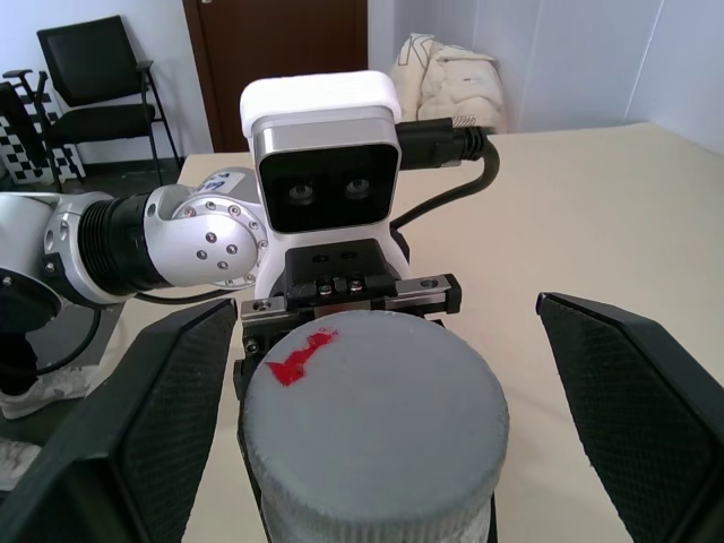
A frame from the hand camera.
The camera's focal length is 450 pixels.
Taking depth into account, the spot at pixel column 306, row 155 and the spot at pixel column 421, row 303 are 6.5 centimeters apart.
The depth offset of the spot at pixel column 306, row 155 relative to the spot at pixel column 376, row 373 is 4.3 centimeters.
The distance separating the spot at pixel column 260, row 410 and the spot at pixel column 412, row 391 is roughly 2.7 centimeters.
Straight-line distance, the spot at pixel column 580, row 343 to the spot at pixel column 450, row 55: 113.2 centimeters.
The estimated depth of the spot at pixel column 450, row 55 from the camera is 106.6 centimeters.
